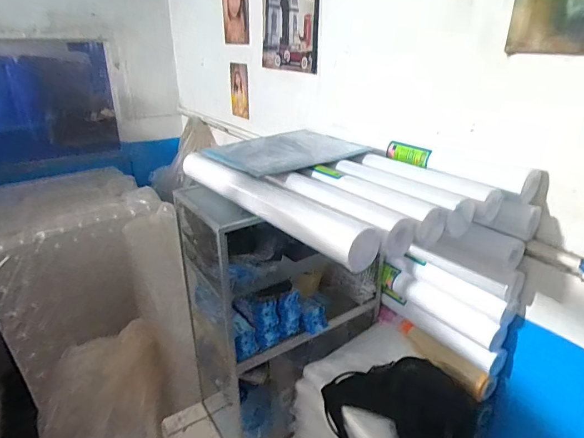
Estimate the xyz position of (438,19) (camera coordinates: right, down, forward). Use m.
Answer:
(0.282, -0.386, 0.750)

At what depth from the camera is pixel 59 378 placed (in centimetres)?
126.0

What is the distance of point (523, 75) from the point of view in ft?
2.16

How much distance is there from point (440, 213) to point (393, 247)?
0.276ft

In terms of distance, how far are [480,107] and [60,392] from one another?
1.42 meters

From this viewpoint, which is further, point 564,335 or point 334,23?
point 334,23

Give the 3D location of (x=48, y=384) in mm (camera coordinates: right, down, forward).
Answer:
(-814, 552, 1299)

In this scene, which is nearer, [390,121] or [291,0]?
[390,121]

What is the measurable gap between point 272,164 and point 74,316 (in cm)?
115.6

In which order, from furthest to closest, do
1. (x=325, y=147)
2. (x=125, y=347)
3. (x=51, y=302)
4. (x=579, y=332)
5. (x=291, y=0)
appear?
(x=51, y=302) > (x=125, y=347) > (x=291, y=0) > (x=325, y=147) > (x=579, y=332)

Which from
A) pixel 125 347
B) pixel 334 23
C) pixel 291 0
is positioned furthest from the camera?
pixel 125 347

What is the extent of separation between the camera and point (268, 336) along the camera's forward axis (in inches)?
31.60

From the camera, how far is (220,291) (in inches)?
29.64

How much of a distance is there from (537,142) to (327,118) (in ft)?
1.74

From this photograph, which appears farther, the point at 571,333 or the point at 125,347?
the point at 125,347

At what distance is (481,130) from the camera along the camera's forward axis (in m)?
0.73

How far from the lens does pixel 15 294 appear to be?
1293mm

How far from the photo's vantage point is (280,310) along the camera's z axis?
0.80m

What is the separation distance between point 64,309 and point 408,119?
1356 millimetres

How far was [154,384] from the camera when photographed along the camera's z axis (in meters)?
1.20

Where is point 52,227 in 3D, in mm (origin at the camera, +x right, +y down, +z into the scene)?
(-900, 29, 1449)

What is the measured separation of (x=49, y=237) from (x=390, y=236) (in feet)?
4.13

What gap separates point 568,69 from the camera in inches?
23.96
